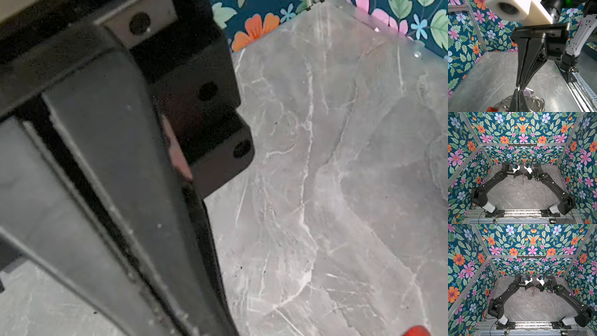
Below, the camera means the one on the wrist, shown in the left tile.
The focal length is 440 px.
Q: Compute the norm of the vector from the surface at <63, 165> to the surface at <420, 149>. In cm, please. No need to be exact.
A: 48 cm
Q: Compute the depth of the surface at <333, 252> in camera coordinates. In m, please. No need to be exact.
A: 0.45 m
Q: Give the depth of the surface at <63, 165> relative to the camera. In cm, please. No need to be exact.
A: 10 cm
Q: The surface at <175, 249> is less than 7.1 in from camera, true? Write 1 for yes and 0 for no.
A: 1
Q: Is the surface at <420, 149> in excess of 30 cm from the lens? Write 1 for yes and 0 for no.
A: 1
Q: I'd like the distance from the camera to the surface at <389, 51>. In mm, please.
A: 636 mm
